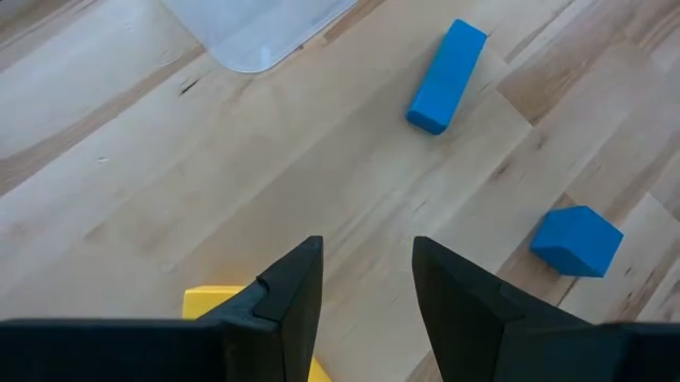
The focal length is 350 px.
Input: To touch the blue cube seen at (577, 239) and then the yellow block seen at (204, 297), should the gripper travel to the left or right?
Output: Left.
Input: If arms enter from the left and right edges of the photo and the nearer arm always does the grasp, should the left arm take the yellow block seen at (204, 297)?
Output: Yes.
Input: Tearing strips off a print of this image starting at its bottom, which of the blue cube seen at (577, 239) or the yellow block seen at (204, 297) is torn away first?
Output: The yellow block.
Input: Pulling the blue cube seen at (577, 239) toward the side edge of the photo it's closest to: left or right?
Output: Right.
